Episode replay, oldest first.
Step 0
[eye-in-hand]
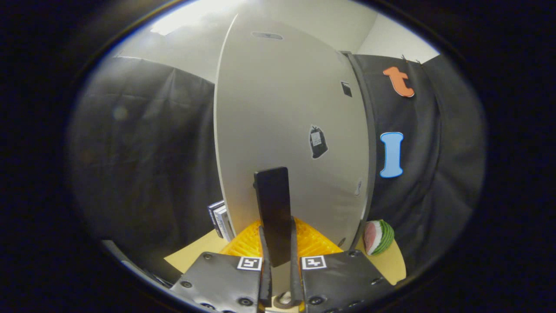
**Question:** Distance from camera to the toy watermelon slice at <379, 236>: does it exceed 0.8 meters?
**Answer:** no

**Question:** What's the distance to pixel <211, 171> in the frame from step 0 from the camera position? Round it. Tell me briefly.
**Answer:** Close to 0.83 meters.

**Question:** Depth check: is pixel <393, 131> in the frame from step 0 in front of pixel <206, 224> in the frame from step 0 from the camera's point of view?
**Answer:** yes

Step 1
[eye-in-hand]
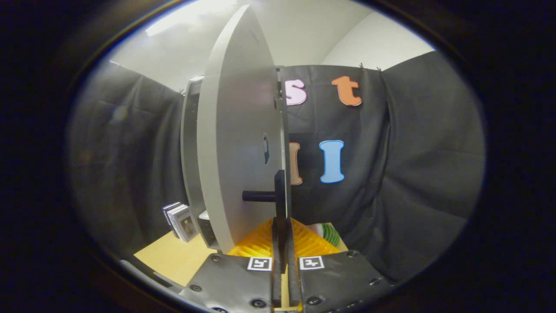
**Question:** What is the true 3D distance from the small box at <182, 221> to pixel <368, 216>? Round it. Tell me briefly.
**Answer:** Around 1.19 meters.

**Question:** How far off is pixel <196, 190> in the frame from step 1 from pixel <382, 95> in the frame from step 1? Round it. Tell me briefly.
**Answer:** Roughly 1.13 meters in a straight line.

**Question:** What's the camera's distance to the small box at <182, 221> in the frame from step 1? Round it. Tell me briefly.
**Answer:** It's roughly 0.60 meters from the lens.

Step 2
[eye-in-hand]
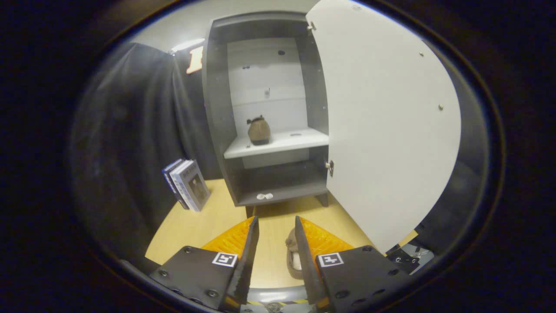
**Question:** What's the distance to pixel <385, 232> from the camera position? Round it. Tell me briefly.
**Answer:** 0.22 meters, roughly.

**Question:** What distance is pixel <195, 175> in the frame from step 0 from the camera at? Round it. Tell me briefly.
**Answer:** Around 0.73 meters.

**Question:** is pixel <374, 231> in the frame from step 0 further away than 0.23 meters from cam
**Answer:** yes

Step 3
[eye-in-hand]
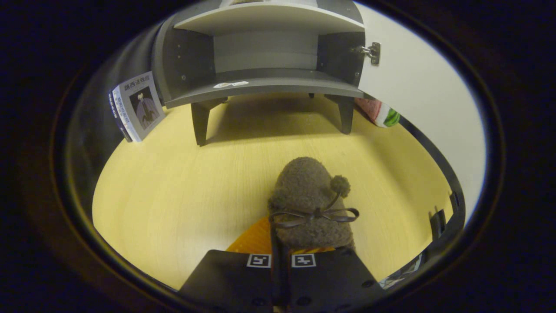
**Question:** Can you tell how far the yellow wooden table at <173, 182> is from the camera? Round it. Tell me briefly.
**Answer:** About 0.19 meters from the camera.

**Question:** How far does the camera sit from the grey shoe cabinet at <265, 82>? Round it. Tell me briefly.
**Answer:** The camera is 0.19 meters from the grey shoe cabinet at <265, 82>.

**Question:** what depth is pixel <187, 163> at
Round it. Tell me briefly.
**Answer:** It's about 0.23 meters away.

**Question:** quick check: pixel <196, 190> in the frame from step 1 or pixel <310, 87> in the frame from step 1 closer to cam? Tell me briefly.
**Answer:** Pixel <196, 190> in the frame from step 1 is in front.

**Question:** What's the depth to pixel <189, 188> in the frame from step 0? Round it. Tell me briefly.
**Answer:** 0.69 meters, roughly.

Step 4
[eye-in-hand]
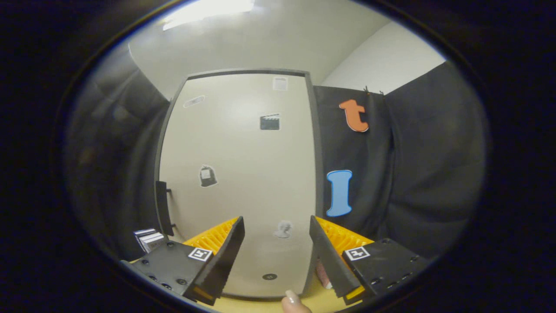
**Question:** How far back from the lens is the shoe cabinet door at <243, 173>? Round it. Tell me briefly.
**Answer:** About 0.27 meters from the camera.

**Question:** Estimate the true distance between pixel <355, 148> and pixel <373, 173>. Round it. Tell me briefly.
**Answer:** Estimated: 0.19 meters.

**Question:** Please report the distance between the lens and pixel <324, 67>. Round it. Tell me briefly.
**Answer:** Roughly 1.47 meters.

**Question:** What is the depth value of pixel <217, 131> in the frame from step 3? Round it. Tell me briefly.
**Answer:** That's 0.29 meters.

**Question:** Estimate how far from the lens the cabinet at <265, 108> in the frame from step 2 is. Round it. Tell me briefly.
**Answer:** Depth: 0.62 meters.

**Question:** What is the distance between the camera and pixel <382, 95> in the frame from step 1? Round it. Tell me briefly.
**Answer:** It's roughly 0.62 meters from the lens.

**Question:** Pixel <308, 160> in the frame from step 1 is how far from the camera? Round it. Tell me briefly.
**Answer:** About 0.79 meters.

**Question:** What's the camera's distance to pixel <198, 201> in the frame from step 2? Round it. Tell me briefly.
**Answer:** It's about 0.57 meters away.

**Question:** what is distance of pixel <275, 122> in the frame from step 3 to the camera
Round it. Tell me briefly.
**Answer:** It's 0.32 meters away.

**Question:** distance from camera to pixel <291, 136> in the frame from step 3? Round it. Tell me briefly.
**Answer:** 0.29 meters, roughly.

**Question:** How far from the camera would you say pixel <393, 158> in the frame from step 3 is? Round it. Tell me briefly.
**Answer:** 0.26 meters from the camera.

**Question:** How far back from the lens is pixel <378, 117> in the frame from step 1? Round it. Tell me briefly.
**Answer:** The camera is 0.64 meters from pixel <378, 117> in the frame from step 1.

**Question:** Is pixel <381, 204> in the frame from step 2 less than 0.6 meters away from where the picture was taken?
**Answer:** yes

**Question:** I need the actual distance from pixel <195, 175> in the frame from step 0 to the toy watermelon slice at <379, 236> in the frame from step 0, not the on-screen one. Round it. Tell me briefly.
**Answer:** Approximately 1.03 meters.

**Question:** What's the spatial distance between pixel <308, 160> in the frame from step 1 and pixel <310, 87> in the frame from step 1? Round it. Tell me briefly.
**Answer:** Estimated: 0.50 meters.

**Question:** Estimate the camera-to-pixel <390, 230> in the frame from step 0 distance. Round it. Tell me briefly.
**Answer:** It's about 0.45 meters away.

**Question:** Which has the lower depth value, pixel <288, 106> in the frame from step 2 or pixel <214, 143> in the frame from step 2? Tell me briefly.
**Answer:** It's pixel <214, 143> in the frame from step 2.

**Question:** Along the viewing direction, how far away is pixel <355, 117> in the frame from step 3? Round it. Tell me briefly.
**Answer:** It's 0.37 meters away.

